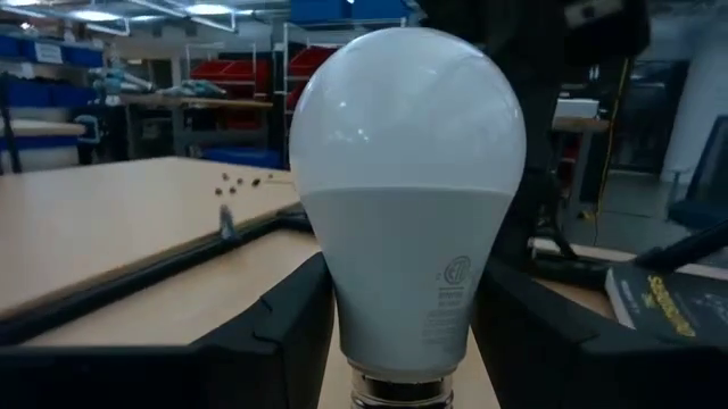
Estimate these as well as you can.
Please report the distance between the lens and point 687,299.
approximately 37.5 cm
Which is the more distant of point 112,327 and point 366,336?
point 112,327
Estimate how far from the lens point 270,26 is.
approximately 376.4 cm
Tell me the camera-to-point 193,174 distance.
approximately 99.0 cm
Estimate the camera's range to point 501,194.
approximately 7.9 cm
